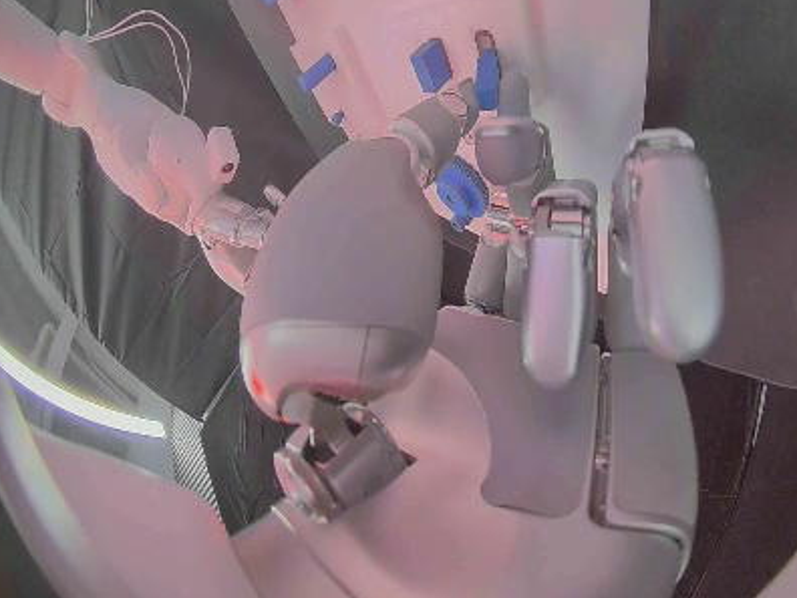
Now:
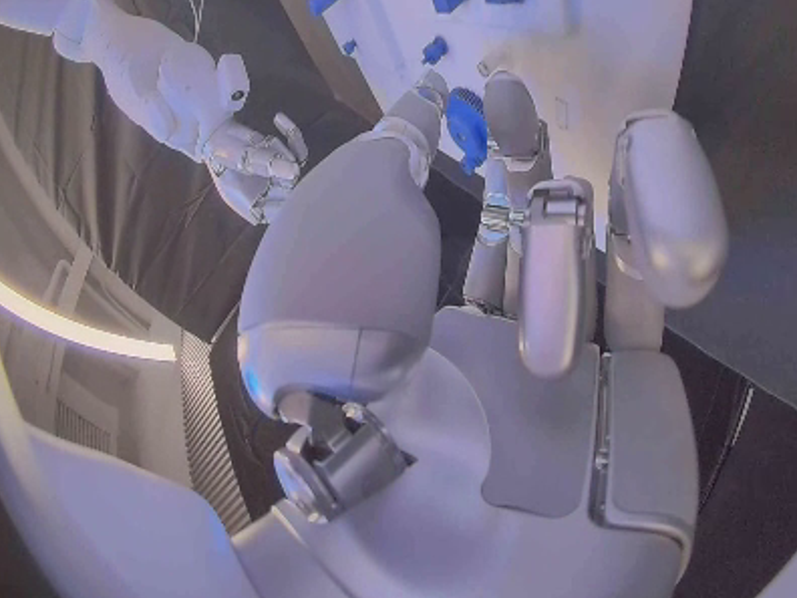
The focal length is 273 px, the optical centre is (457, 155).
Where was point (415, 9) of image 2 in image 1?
[402, 87]
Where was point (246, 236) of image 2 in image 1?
[235, 307]
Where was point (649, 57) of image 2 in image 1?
[616, 116]
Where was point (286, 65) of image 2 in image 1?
[273, 135]
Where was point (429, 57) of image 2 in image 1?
hidden
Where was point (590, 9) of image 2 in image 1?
[561, 81]
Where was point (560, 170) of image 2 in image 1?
hidden
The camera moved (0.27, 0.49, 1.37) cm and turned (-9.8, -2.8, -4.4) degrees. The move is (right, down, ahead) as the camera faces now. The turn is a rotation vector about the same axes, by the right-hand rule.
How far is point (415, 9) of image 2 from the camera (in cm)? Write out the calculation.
In image 1: (402, 87)
Lens distortion: too large to triangulate
Depth ~ 19.4 cm
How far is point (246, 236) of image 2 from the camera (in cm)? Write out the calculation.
In image 1: (235, 307)
Lens distortion: too large to triangulate
Depth ~ 96.2 cm
